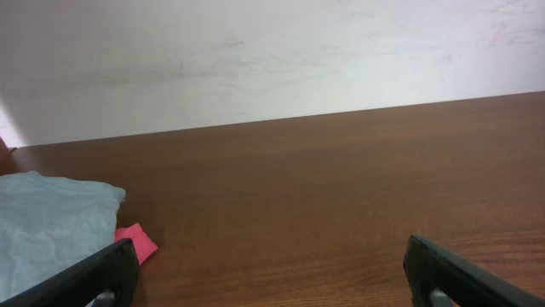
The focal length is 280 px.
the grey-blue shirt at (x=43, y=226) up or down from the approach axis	down
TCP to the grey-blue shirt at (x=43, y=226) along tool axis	0.14 m
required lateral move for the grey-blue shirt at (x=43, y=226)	left
